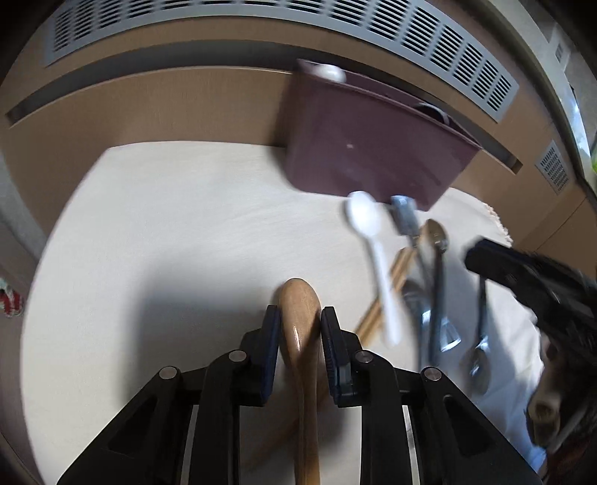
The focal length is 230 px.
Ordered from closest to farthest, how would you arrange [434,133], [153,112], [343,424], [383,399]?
[383,399], [343,424], [434,133], [153,112]

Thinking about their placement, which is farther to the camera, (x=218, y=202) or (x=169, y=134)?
(x=169, y=134)

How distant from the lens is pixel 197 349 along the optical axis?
11.4cm

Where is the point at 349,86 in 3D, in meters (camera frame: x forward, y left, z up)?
(0.120, -0.033, 0.109)

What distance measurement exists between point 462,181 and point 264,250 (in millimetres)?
343

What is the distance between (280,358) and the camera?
0.122m

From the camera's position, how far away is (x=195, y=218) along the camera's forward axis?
16.1 centimetres

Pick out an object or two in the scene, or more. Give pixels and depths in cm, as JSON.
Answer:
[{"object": "pale tabletop", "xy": [168, 224], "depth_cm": 15.1}, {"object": "rounded wooden spoon", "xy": [301, 317], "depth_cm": 12.3}, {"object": "maroon plastic caddy", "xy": [373, 149], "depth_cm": 16.7}]

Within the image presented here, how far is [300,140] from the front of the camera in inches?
6.51

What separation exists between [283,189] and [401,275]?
127 mm

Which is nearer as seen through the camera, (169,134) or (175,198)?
(175,198)

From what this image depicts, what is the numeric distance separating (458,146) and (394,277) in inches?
5.45

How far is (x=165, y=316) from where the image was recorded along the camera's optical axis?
0.389 feet

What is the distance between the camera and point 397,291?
0.555 feet

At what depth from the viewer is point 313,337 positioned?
0.392ft

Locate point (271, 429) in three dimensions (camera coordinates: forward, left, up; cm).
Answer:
(10.0, 1.6, -9.9)

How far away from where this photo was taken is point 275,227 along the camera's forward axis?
0.175 metres
